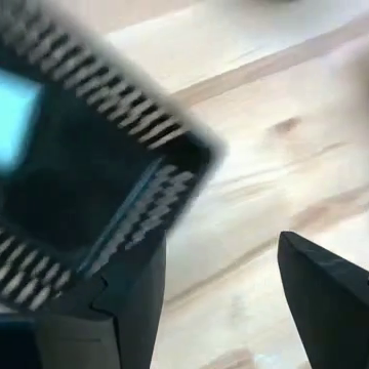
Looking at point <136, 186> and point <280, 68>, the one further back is point <280, 68>.
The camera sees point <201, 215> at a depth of 223mm.
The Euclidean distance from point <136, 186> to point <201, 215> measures 51mm.
